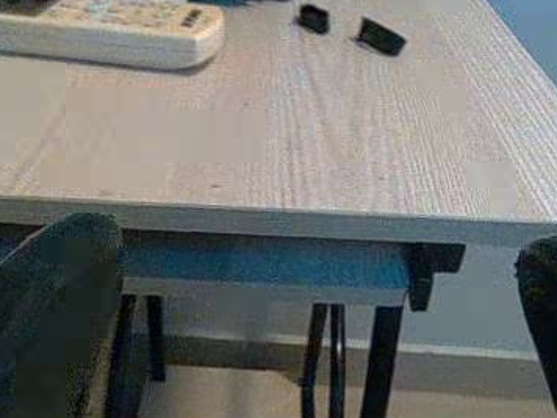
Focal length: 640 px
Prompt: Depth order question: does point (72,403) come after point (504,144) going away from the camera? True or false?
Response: False

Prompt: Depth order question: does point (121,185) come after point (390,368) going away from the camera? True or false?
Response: False

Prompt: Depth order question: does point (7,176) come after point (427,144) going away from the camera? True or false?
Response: False

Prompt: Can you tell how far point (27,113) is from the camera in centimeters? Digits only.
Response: 27.7

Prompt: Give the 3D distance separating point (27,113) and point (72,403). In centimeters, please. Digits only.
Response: 22.5

